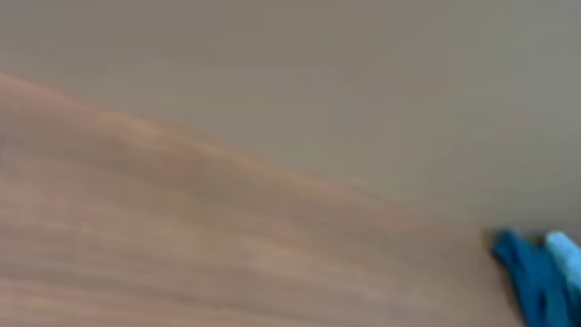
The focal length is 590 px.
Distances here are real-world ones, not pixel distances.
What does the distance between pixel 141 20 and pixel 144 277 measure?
241mm

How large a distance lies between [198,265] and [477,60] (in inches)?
14.53

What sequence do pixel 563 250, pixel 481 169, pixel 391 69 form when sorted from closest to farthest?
1. pixel 391 69
2. pixel 481 169
3. pixel 563 250

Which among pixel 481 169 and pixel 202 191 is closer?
pixel 202 191

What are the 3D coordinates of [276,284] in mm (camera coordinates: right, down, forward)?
(-12, 112, 532)

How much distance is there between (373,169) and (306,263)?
0.189 metres

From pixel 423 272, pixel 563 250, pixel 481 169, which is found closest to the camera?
pixel 423 272

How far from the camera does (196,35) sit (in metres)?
0.574

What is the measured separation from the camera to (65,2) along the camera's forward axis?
539mm

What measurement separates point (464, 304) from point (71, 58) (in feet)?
1.626

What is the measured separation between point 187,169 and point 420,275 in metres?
0.287

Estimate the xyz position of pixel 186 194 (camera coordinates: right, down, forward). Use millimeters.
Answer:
(-98, 31, 566)

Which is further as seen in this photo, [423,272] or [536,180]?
[536,180]

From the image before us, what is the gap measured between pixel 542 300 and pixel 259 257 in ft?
1.286

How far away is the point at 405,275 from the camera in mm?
645

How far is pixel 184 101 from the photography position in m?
0.621

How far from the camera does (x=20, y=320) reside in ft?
1.273

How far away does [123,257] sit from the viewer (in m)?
0.469

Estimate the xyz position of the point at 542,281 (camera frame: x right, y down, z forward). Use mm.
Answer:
(331, 154, 733)

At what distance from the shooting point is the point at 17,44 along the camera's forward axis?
557 mm

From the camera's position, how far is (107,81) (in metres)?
0.595

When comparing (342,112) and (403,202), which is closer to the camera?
(342,112)

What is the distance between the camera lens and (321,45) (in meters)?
0.599
